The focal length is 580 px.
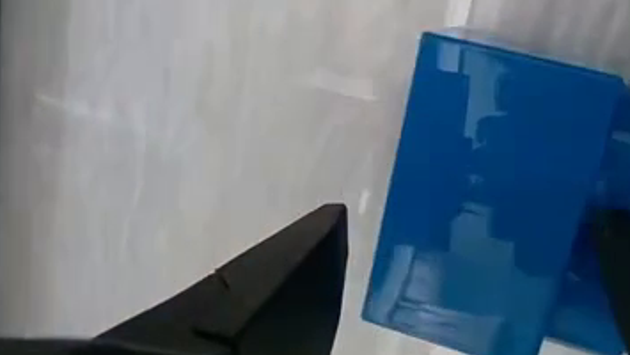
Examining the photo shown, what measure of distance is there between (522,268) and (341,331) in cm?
8.5

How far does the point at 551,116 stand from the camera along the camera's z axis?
91 millimetres

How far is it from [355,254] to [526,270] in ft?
0.23

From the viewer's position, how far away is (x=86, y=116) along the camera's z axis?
0.18m

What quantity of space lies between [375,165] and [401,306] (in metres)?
0.05

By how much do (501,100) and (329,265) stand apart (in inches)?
1.56

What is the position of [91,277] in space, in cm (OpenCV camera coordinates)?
(-7.1, 3.2, 20.2)

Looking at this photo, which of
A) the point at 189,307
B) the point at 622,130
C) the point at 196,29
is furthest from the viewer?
the point at 196,29

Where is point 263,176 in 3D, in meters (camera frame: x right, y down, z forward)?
(-0.014, 0.000, 0.168)

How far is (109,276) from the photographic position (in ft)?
0.65

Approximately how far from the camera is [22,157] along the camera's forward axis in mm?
199

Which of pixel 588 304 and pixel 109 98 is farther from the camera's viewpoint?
pixel 109 98

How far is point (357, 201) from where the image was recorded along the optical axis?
0.521 feet

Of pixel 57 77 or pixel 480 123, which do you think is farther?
pixel 57 77

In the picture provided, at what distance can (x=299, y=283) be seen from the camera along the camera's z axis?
0.08 m

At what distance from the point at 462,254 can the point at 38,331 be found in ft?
0.56

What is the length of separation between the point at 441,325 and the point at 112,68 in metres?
0.12

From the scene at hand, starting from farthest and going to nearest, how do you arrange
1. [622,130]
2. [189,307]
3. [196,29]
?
[196,29] > [622,130] > [189,307]

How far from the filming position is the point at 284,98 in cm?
15.8

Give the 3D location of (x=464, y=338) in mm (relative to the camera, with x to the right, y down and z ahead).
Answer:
(27, 29, 104)

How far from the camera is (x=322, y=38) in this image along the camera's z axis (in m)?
0.15

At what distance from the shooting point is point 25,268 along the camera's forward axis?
0.695 ft
